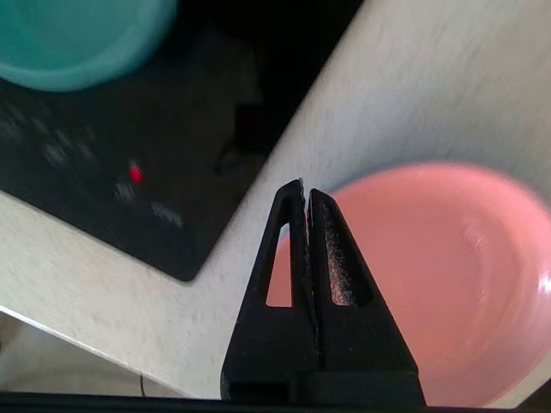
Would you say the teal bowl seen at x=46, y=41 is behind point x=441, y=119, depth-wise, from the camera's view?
no
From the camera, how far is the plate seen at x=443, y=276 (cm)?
24.8
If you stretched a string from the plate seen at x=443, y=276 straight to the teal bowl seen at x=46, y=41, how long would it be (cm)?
27.2
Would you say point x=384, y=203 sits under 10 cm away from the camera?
no
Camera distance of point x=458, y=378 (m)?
0.264
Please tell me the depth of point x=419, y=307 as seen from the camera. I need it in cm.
25.7
